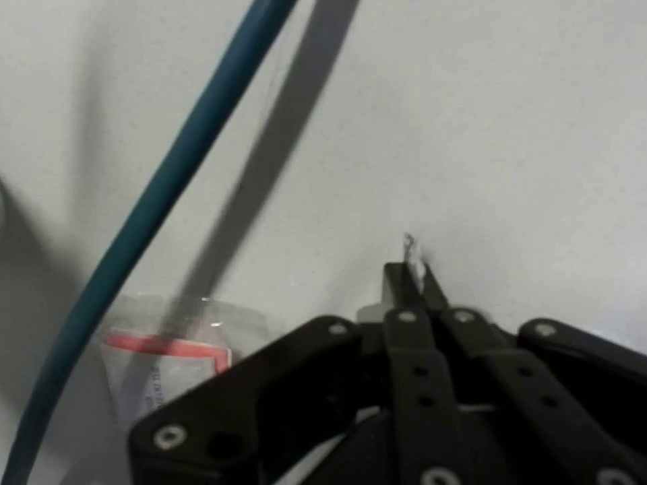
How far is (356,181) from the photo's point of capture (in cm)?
14.9

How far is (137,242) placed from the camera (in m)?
0.121

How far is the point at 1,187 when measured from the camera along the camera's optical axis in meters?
0.148

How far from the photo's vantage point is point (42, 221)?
0.504ft

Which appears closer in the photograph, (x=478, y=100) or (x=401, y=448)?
(x=401, y=448)

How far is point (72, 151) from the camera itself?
142mm

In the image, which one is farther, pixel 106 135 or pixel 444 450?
pixel 106 135

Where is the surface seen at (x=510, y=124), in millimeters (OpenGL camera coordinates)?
(53, 34, -142)

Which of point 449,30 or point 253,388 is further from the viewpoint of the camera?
point 449,30

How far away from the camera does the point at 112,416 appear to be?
194mm

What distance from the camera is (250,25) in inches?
4.14

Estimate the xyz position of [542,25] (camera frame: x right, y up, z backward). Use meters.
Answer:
(0.056, 0.056, -0.129)

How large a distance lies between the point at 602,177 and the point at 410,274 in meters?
0.064

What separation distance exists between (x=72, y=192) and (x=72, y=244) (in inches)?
0.75

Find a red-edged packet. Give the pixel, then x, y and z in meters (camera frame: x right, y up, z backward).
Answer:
(167, 358), at (-0.055, -0.041, -0.173)

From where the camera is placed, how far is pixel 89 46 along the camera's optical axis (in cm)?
12.7

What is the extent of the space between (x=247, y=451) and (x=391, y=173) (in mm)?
91

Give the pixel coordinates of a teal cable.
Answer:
(170, 182)

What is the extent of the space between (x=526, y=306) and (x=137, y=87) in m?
0.143
